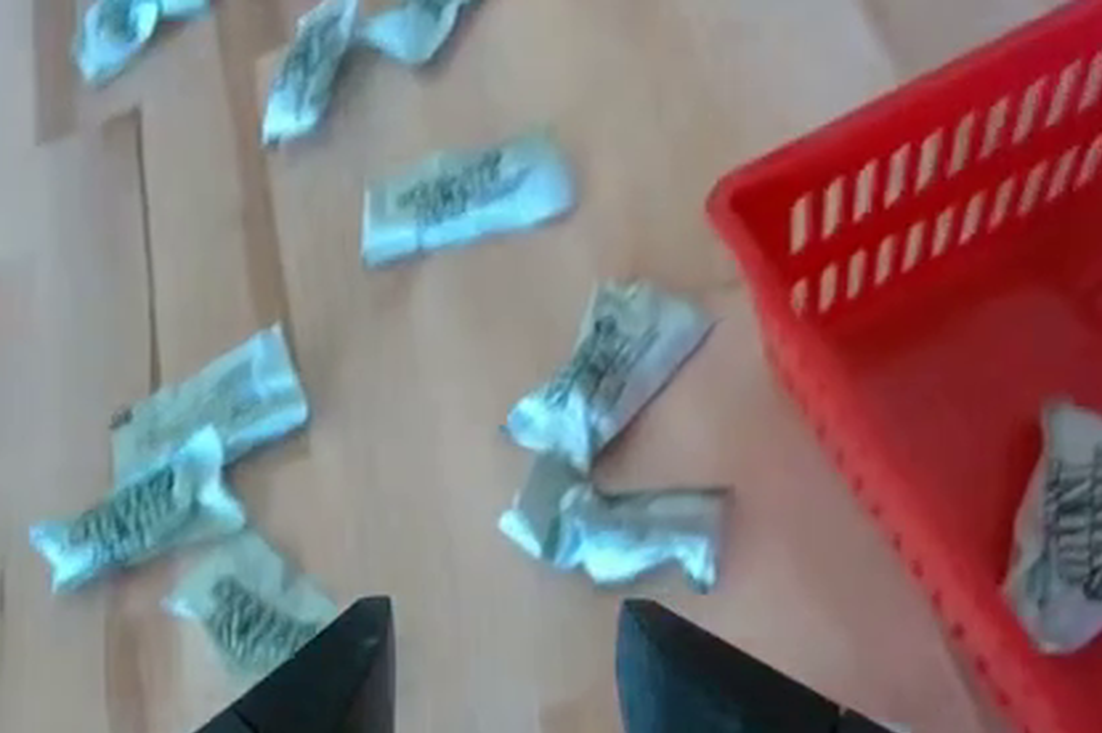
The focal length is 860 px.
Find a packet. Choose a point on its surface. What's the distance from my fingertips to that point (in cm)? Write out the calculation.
Where the fingertips would meet: pixel (509, 636), depth ≈ 11.0 cm
Packet: pixel (471, 195), depth ≈ 24.5 cm
Ahead = object depth - fingertip depth = 24.5 - 11.0 = 13.5 cm
Right of the fingertips ≈ 0.2 cm
Down from the fingertips ≈ -10.2 cm
Total distance = √(ahead² + right² + down²) = √(13.5² + 0.2² + (-10.2)²) = 16.9 cm
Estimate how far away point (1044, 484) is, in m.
0.169
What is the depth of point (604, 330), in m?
0.217
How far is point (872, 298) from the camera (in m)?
0.200
